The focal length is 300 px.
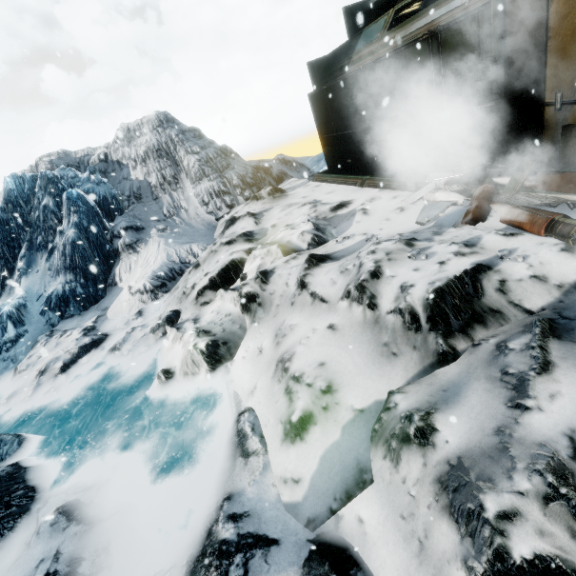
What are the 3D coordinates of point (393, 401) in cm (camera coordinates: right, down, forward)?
(111, 119, 321)

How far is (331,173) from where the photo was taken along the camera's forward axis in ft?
36.3

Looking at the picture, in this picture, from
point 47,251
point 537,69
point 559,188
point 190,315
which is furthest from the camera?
point 47,251

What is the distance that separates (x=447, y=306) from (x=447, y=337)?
351mm

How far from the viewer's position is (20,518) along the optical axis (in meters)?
4.19

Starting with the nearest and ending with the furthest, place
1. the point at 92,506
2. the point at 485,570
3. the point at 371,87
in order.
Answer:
the point at 485,570, the point at 92,506, the point at 371,87

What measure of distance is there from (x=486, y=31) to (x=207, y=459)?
7944 mm

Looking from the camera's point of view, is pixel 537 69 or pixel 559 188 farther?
pixel 537 69

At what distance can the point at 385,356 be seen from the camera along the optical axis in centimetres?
369

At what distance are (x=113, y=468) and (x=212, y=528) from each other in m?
2.29

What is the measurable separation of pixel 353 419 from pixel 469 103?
20.0ft

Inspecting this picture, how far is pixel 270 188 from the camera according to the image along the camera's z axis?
11568mm

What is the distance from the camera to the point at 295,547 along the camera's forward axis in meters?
2.80

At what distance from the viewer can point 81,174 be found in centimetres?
1437

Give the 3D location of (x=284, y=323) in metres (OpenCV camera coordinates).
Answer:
(-0.06, 0.58, 5.07)

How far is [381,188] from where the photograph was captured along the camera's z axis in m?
8.18

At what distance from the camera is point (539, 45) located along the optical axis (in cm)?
456

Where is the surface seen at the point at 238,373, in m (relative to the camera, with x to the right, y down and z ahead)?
(-0.84, 1.45, 5.19)

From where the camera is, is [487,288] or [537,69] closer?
[487,288]

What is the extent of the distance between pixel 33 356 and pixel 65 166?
11.4 meters

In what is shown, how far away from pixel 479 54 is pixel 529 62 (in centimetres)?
80

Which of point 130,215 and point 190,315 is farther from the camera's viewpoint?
point 130,215

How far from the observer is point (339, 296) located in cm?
457
